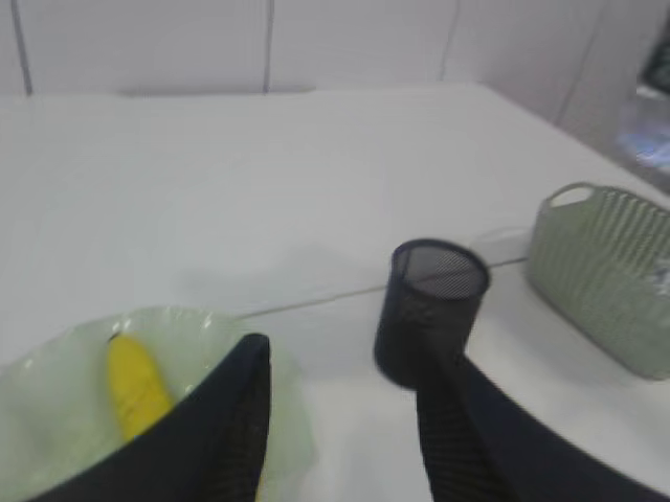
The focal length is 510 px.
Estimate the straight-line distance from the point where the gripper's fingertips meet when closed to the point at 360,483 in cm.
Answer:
28.8

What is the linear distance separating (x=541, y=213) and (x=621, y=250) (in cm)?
12.6

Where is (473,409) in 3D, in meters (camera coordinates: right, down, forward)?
(0.022, 0.029, 0.085)

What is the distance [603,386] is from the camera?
0.47 metres

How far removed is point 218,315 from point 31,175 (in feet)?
1.31

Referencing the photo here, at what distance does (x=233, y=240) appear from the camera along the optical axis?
593 mm

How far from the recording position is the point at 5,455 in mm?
323

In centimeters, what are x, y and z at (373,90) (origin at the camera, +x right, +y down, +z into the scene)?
(7.7, -30.0, 108.2)

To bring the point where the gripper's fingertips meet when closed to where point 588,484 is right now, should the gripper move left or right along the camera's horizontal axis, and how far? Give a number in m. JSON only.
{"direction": "right", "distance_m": 0.029}

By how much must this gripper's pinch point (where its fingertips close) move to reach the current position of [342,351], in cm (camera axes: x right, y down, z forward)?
(0.4, 7.6, 34.8)

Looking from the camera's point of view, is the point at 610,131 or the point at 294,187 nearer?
the point at 294,187

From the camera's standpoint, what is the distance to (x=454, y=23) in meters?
1.07

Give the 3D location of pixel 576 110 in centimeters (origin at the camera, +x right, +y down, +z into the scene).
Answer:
(61.7, -31.7, 133.5)

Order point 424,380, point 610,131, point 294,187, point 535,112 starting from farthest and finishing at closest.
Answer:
point 610,131 → point 535,112 → point 294,187 → point 424,380

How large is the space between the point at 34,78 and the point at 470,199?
725 mm

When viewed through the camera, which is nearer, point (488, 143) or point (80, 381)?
point (80, 381)

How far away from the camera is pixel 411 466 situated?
0.38 metres

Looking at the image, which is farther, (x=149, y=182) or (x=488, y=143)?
(x=488, y=143)

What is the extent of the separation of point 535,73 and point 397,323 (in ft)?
3.31

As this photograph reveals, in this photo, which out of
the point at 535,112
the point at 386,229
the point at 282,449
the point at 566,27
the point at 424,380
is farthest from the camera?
the point at 535,112

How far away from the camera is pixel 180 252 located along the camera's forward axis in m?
0.56

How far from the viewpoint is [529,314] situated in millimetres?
541

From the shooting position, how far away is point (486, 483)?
74 millimetres

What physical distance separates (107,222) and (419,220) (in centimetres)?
38.1

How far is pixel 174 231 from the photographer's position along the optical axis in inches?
23.38

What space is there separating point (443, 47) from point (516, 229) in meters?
0.57

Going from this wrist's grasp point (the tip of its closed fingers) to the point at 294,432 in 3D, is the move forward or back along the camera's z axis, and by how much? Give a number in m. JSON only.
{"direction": "forward", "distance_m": 0.232}
